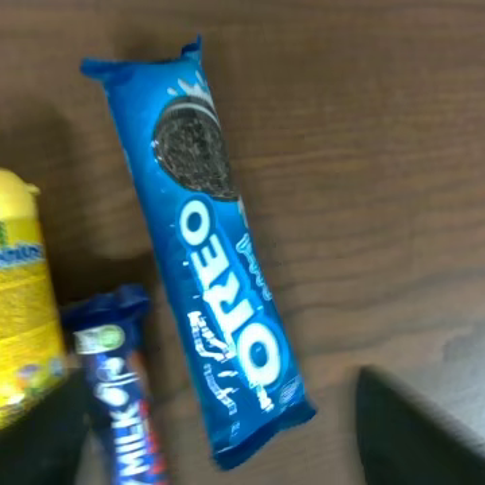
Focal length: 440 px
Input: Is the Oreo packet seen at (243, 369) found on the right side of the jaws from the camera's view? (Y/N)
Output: Y
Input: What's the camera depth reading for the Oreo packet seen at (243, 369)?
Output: The distance between the lens and the Oreo packet seen at (243, 369) is 18.0 centimeters.
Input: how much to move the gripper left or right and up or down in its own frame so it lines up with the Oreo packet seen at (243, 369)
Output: To line the gripper up with the Oreo packet seen at (243, 369) in its own frame, it should move 1.2 centimeters to the right and 5.2 centimeters down.
